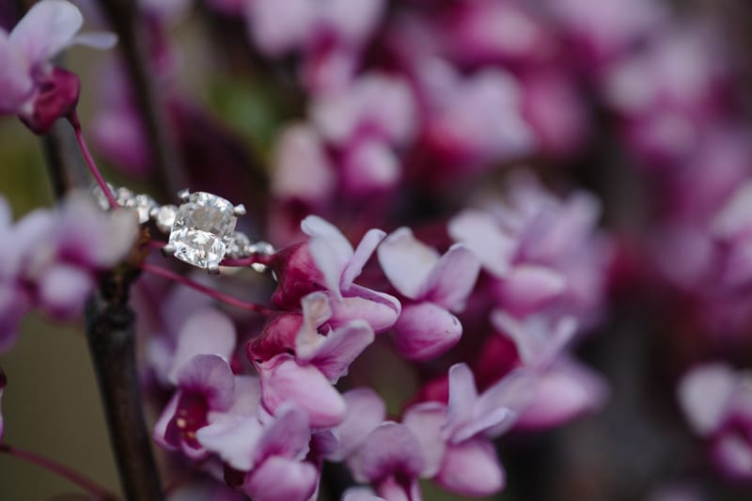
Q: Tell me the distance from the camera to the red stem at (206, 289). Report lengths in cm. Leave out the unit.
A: 14.0
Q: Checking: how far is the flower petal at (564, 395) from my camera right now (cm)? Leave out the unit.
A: 16.3
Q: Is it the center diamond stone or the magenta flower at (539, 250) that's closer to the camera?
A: center diamond stone
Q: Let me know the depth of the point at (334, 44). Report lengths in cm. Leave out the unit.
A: 18.9
